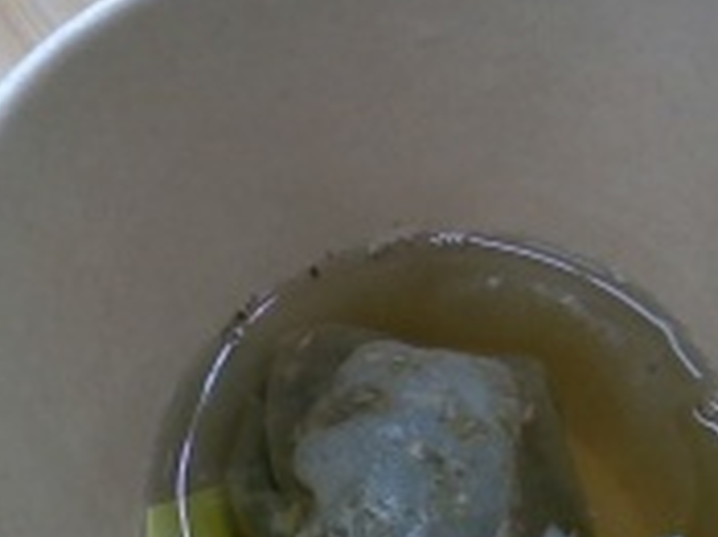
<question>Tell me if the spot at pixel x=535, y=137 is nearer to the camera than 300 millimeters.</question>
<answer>Yes</answer>
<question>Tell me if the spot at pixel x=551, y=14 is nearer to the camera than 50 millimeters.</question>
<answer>No</answer>
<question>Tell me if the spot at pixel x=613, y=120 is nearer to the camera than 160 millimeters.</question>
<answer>Yes</answer>
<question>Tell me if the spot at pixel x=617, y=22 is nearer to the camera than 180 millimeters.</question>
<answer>Yes</answer>
